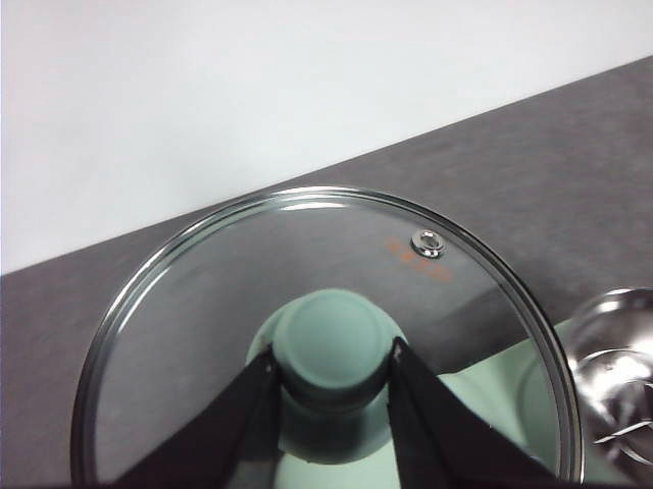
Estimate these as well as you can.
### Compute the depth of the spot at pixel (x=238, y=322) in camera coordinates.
17.8 centimeters

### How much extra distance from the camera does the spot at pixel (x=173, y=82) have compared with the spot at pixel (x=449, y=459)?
35.5 centimeters

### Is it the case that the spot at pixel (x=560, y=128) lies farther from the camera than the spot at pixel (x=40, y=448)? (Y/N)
Y

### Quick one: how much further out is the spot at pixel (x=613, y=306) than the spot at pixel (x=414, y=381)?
23.1 centimeters

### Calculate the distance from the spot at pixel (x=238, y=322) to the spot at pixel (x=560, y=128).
60.7 centimeters

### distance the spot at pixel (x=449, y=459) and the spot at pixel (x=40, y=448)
45.3 centimeters

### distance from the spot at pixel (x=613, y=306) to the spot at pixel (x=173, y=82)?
40.5 centimeters

